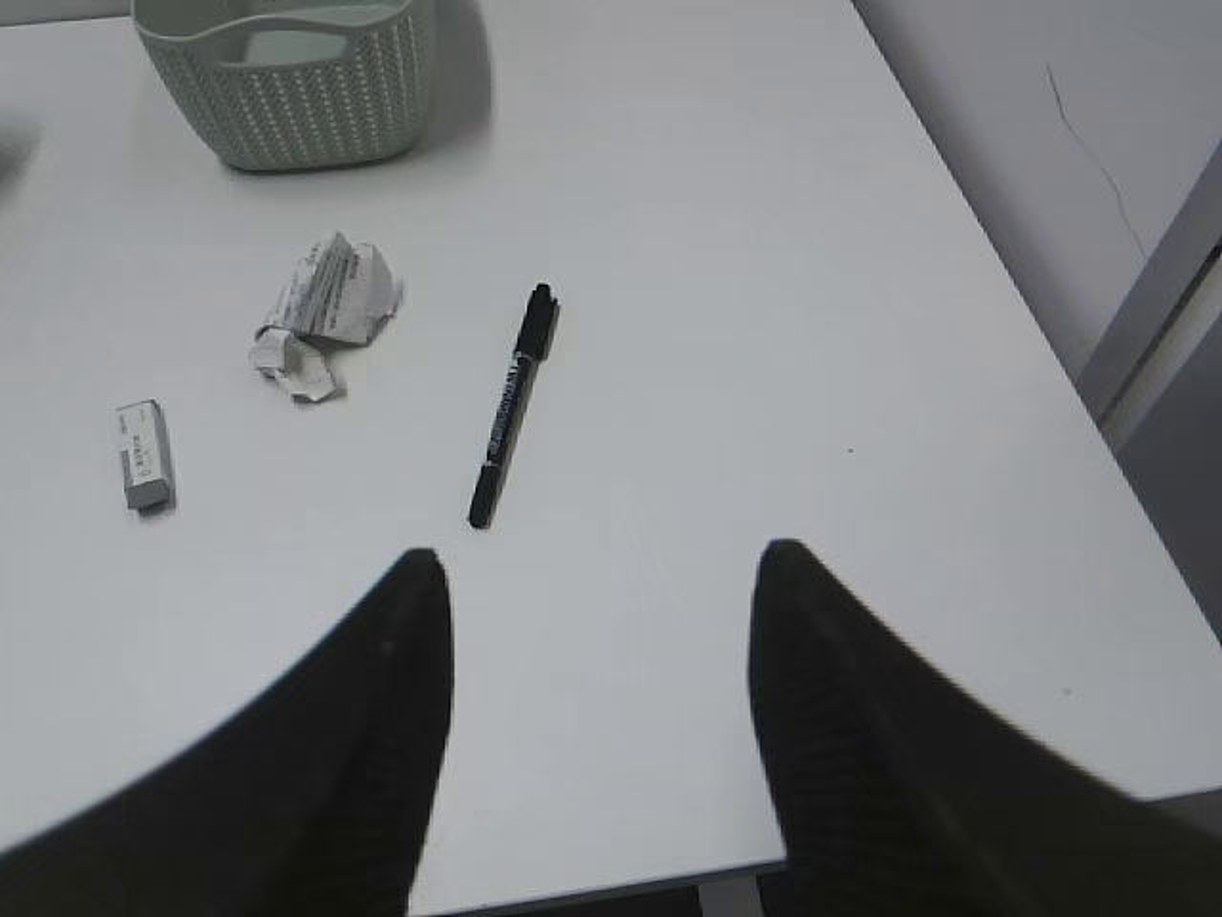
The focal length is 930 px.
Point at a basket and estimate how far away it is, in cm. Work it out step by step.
Pixel: (287, 85)
Opposite edges: (167, 85), (430, 85)
Apparent span = 430 - 167 = 263 px
Real span ≈ 13.1 cm
Distance from the camera = focal length * real span / apparent span = 930 * 13.1 / 263 = 46.3 cm
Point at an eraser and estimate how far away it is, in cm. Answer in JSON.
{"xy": [142, 428], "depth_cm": 40.4}
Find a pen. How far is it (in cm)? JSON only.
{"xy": [541, 310], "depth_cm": 44.6}
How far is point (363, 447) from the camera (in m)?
0.41
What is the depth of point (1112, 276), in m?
0.45
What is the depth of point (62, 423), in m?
0.42
